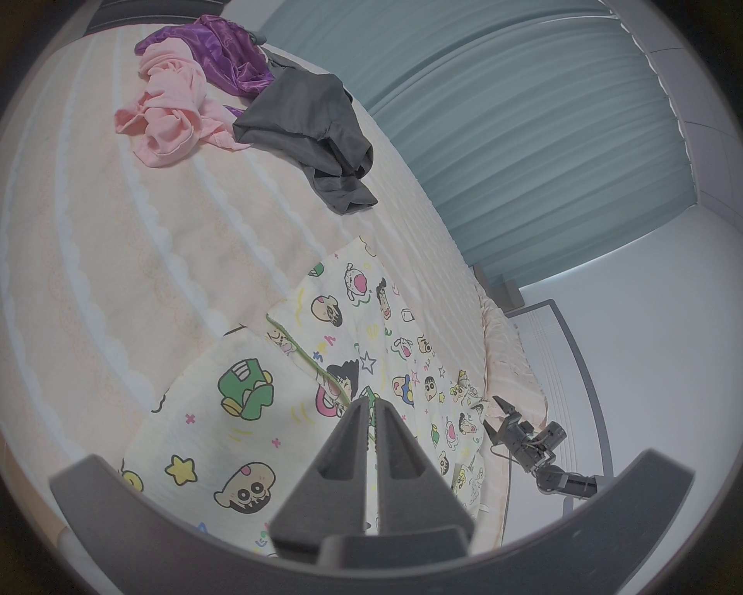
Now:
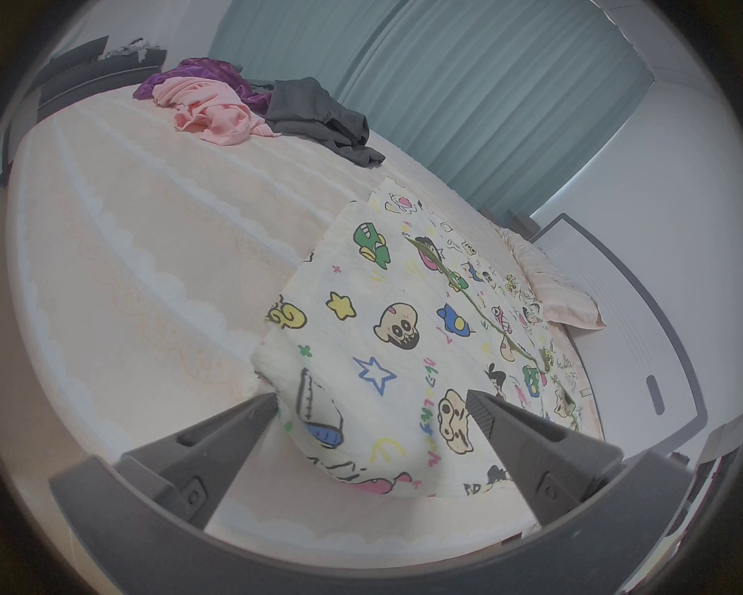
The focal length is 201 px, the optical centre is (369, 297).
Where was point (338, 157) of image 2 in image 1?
[310, 193]
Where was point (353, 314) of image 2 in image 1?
[194, 479]
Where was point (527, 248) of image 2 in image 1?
[501, 328]
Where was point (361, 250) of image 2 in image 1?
[224, 401]
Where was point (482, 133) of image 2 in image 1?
[505, 193]
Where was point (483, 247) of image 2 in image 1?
[449, 330]
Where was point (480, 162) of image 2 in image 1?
[491, 220]
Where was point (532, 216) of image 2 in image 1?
[521, 289]
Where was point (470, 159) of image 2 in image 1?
[483, 214]
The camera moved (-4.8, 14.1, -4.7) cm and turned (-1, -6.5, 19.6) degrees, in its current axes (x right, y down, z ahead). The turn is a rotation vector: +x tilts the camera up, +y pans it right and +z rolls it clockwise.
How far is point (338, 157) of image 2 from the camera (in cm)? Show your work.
Same point in image 1: (310, 193)
Lens distortion: too large to triangulate
Depth ≈ 33.8 cm
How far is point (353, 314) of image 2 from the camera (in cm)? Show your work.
Same point in image 1: (194, 479)
Lens distortion: too large to triangulate
Depth ≈ 13.4 cm
